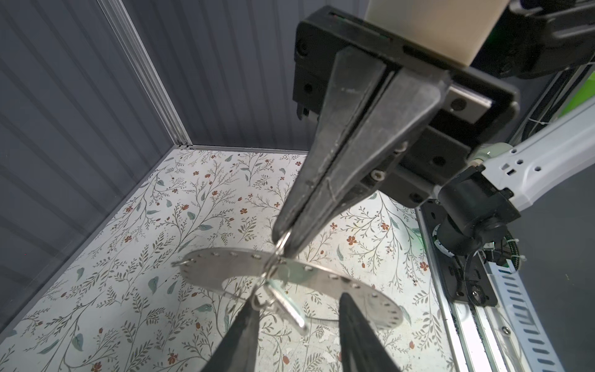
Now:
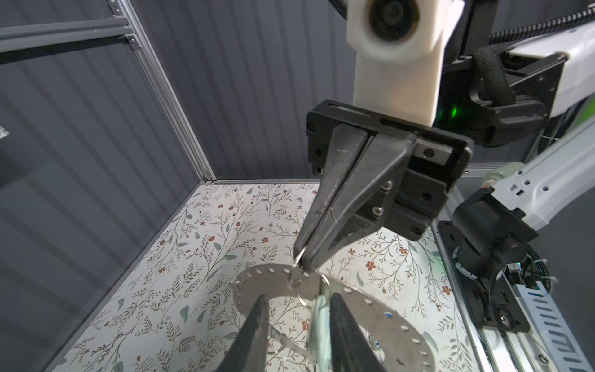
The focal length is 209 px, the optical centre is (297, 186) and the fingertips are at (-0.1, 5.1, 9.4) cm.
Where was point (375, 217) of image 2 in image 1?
[373, 182]
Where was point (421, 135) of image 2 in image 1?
[453, 78]
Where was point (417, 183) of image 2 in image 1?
[433, 144]
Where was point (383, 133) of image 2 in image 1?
[409, 68]
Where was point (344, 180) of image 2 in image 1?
[349, 137]
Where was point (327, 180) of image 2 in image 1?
[323, 135]
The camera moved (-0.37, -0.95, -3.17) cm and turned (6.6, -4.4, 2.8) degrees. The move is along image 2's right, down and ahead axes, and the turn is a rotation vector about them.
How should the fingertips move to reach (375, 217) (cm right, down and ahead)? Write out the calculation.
Match in image 1: (373, 182)
Lens distortion: small
With the camera's turn undone = (373, 182) rotated by (-6.6, 4.4, -2.8) degrees = (392, 202)
Shift in x = 392 − 375 = 17 px
Pixels from centre = 392 − 297 = 95 px
Depth = (focal length × move right − pixels from centre × move ahead) ÷ shift = (209 × (-0.37) − 95 × (-3.17)) ÷ 17 = (-77.33 − (-301.15)) ÷ 17 = 223.82 ÷ 17 = 13.2 cm
Right of the camera ≈ 4.9 cm
Down from the camera ≈ 1.8 cm
Offset = (right, down, depth) − fingertips = (4.9, 1.8, 13.2) − (-0.1, 5.1, 9.4) = (5.0, -3.3, 3.8) cm
Between the fingers? no
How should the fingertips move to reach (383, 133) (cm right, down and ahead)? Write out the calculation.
Match in image 1: (409, 68)
Lens distortion: small
With the camera's turn undone = (409, 68) rotated by (-6.6, 4.4, -2.8) degrees = (418, 88)
Shift in y = 88 − 133 = -45 px
Pixels from centre = 88 − 186 = -98 px
Depth = (focal length × move down − pixels from centre × move ahead) ÷ shift = (209 × (-0.95) − (-98) × (-3.17)) ÷ (-45) = (-198.55 − 310.66) ÷ (-45) = -509.21 ÷ (-45) = 11.3 cm
Right of the camera ≈ 4.6 cm
Down from the camera ≈ -2.7 cm
Offset = (right, down, depth) − fingertips = (4.6, -2.7, 11.3) − (-0.1, 5.1, 9.4) = (4.7, -7.8, 1.9) cm
Between the fingers? no
